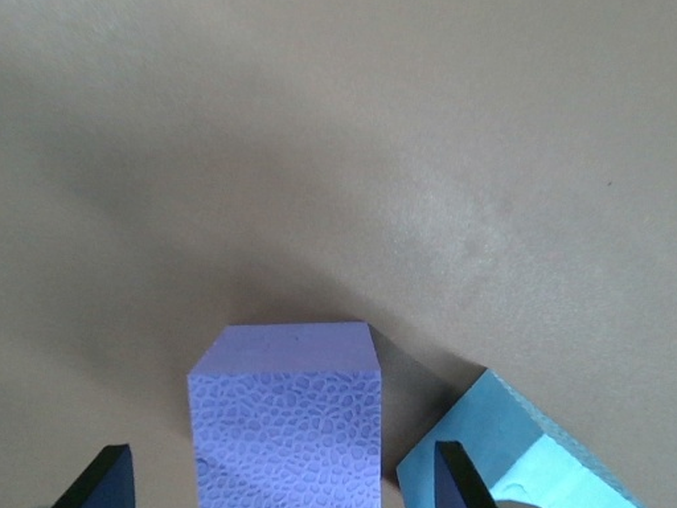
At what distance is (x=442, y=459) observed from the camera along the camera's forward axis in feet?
0.457

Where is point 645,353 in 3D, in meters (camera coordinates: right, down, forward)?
(0.130, 0.042, 0.219)

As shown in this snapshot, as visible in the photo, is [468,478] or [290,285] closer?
[468,478]

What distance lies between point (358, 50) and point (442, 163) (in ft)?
0.181

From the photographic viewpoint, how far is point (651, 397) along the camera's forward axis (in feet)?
0.728

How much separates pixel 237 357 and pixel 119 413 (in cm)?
8.4

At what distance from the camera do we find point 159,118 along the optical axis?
204 mm

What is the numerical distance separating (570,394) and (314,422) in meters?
0.125

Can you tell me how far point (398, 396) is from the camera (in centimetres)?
22.0

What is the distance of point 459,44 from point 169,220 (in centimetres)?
13.5

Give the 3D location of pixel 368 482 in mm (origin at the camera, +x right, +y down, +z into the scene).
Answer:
(9, 72, 160)

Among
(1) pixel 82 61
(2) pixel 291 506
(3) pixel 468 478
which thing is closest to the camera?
(3) pixel 468 478

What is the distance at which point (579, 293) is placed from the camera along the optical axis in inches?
8.50

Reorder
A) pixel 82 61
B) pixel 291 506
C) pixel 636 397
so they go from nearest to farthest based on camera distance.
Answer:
1. pixel 291 506
2. pixel 82 61
3. pixel 636 397

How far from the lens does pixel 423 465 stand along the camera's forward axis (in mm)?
205

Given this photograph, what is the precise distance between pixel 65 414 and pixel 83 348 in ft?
0.106

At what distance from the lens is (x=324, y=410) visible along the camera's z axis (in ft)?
0.518

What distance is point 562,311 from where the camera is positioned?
0.217 m

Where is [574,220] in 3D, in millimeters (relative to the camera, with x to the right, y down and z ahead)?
(96, -14, 212)

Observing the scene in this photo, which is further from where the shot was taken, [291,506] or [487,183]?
[487,183]

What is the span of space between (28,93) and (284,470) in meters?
0.177

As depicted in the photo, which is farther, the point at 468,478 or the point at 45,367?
the point at 45,367

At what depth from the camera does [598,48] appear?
0.204 m
